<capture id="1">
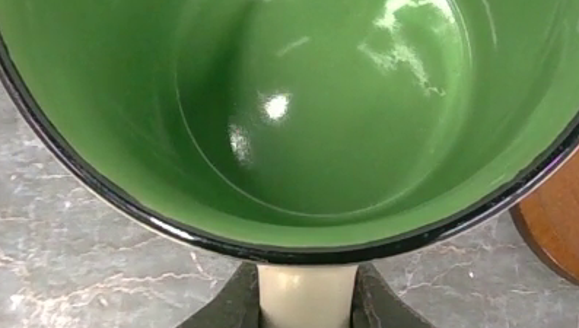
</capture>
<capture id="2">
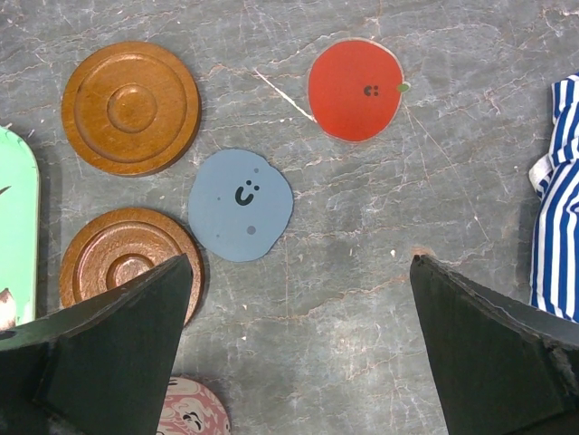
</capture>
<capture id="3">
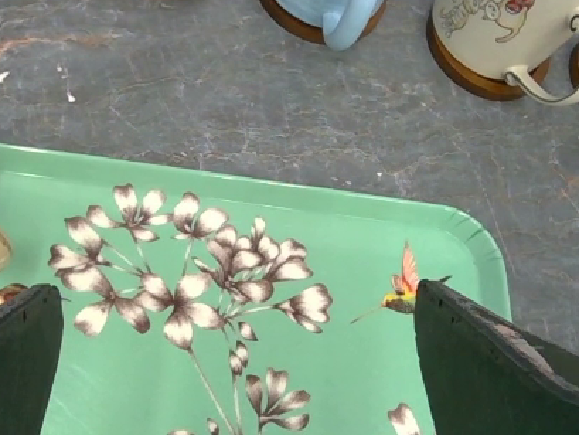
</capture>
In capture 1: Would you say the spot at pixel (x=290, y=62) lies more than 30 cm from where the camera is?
no
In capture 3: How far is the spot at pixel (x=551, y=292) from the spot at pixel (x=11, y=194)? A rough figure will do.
That's roughly 38 cm.
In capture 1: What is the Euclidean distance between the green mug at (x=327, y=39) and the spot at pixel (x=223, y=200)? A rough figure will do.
About 5 cm.
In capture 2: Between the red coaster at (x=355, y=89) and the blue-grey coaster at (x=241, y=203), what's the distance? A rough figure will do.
That's roughly 13 cm.
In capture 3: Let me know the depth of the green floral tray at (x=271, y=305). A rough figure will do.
Close to 39 cm.
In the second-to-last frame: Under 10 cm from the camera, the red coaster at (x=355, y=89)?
no
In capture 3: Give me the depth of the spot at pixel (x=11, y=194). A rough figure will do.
Close to 37 cm.
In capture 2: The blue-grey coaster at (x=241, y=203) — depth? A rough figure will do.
31 cm, roughly.
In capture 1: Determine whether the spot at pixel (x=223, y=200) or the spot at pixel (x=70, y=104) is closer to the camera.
The spot at pixel (x=70, y=104), it seems.
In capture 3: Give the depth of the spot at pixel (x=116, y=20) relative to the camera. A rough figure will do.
Roughly 44 cm.
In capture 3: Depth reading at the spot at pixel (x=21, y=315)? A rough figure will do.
12 cm, roughly.
